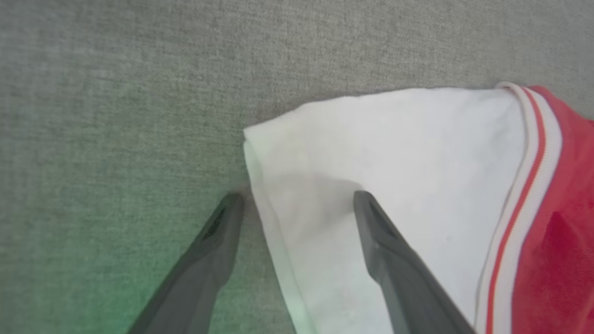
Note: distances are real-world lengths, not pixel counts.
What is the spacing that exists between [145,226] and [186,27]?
0.240ft

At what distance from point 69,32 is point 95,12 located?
1.1 centimetres

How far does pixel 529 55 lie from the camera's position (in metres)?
0.147

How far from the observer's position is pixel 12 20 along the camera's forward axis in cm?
8.7

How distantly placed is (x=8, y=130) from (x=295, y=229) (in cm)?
10.3

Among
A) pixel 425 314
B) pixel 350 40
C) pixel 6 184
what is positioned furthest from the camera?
pixel 350 40

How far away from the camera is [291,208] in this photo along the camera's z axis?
0.113m

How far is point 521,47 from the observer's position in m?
0.145

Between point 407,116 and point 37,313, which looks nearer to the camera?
point 37,313

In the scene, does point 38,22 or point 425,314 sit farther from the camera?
point 38,22

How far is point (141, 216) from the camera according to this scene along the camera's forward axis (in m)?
0.098

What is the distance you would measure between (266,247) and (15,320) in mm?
87

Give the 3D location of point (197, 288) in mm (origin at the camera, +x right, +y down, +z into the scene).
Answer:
(-25, 30, 70)

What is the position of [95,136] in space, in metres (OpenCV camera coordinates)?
(-0.069, -0.010, 0.094)

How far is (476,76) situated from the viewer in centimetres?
13.6

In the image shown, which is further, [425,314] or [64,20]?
[64,20]

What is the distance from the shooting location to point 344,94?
0.379ft

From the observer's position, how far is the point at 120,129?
0.314 ft

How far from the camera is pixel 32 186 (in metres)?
0.090

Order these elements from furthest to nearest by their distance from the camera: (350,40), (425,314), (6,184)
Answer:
(350,40) → (6,184) → (425,314)

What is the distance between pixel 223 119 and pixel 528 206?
0.158 meters

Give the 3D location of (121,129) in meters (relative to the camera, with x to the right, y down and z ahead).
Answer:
(-0.061, -0.013, 0.096)

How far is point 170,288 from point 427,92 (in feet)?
0.413
